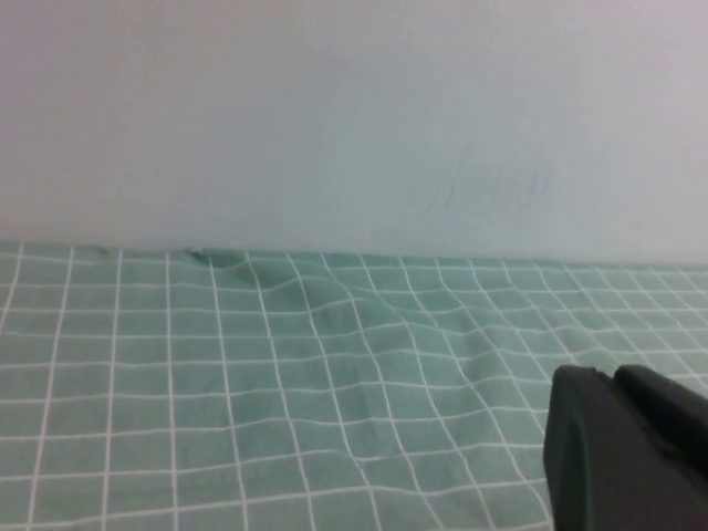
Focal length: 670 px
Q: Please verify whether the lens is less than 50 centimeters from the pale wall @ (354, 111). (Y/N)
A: N
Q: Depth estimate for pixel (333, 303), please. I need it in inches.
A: 27.4 inches
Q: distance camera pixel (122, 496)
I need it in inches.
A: 18.8 inches
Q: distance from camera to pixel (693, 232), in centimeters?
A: 90.1 centimeters
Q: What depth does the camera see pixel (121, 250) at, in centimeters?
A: 71.4 centimeters
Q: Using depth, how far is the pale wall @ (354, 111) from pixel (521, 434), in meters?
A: 0.354 meters
